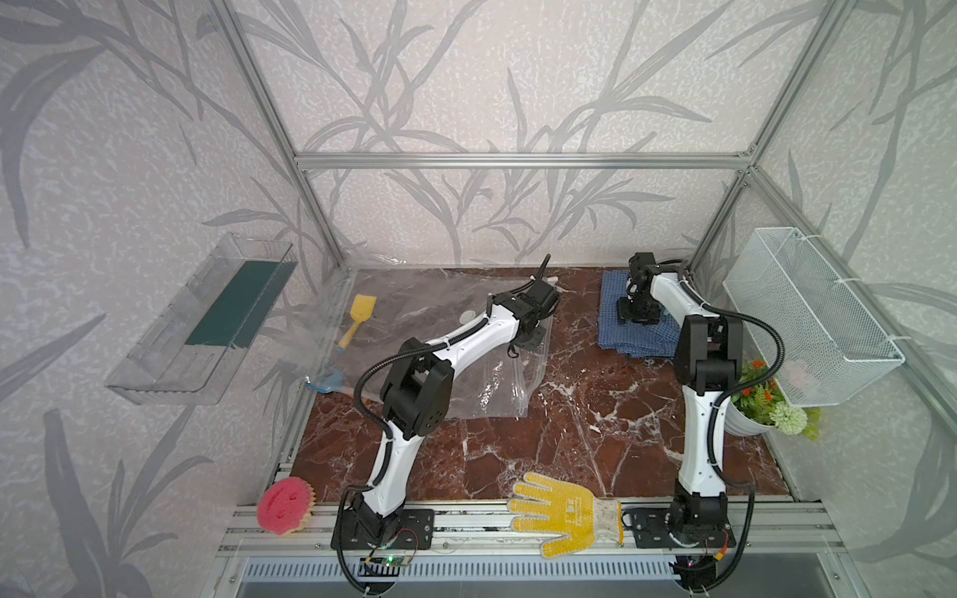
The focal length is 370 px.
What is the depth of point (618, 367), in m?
0.992
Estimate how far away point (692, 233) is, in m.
1.171
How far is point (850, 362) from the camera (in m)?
0.593
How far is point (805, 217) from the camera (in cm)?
82.1
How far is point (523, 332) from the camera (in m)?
0.704
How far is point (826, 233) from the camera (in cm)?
77.0
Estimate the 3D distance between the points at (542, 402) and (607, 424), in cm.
16.4
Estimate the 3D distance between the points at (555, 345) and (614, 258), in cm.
42.3
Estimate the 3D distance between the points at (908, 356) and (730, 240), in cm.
56.8
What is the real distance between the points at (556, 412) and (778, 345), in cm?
50.3
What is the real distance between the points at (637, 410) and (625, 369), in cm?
11.6
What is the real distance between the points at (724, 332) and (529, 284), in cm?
37.0
